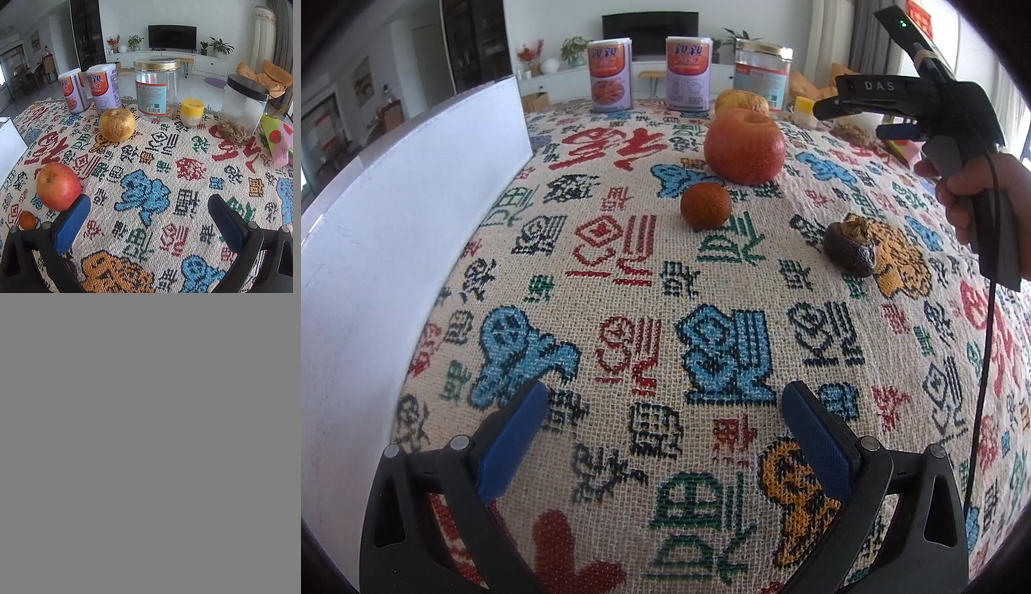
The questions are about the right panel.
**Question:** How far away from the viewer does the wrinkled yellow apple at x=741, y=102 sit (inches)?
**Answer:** 10.4 in

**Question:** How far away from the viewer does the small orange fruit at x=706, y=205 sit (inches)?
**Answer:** 6.3 in

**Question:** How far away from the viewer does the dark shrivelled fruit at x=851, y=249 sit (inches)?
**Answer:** 5.5 in

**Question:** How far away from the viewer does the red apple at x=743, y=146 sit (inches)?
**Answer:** 7.1 in

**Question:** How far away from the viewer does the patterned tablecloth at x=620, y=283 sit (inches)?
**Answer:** 5.9 in

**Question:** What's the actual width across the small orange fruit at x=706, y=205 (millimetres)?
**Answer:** 32 mm

